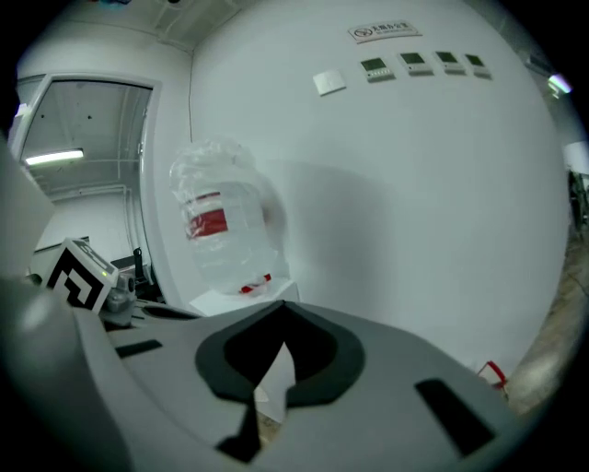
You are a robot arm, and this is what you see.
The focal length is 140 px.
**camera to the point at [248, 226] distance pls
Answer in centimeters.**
Close to 35.0 cm.

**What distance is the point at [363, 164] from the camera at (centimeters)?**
Around 30.5 cm.

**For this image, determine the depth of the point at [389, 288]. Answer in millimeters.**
Roughly 323 mm.

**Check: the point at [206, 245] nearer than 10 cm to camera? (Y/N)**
N

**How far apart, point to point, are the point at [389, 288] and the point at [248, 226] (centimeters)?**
I get 41.9 cm.

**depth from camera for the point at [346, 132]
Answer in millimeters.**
It's roughly 304 mm from the lens.

